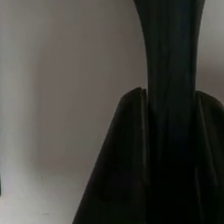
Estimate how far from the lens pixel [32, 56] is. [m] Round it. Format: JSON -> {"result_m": 0.15}
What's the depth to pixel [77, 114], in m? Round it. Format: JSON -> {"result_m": 0.16}
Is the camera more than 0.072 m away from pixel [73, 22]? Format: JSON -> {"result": true}
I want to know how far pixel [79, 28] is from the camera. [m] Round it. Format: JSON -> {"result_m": 0.15}
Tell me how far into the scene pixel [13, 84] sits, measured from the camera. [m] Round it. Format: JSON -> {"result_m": 0.16}
